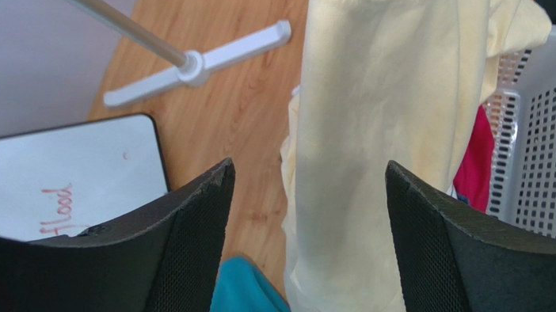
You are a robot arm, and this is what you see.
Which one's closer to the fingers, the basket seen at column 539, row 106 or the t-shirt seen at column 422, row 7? I'd say the t-shirt.
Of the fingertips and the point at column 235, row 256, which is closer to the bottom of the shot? The point at column 235, row 256 is nearer the bottom of the shot than the fingertips.
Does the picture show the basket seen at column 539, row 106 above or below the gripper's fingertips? In the picture, the basket seen at column 539, row 106 is above the gripper's fingertips.
